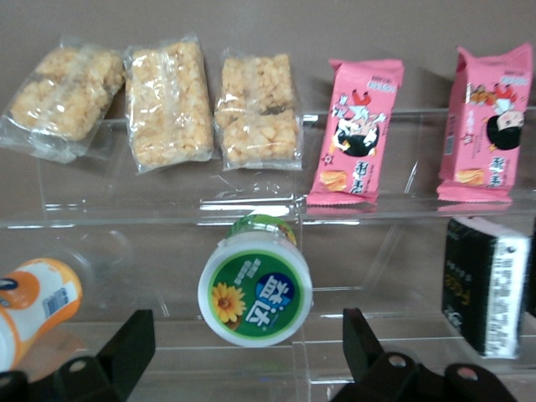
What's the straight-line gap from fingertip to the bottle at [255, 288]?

Around 0.012 m to the bottle at [255, 288].

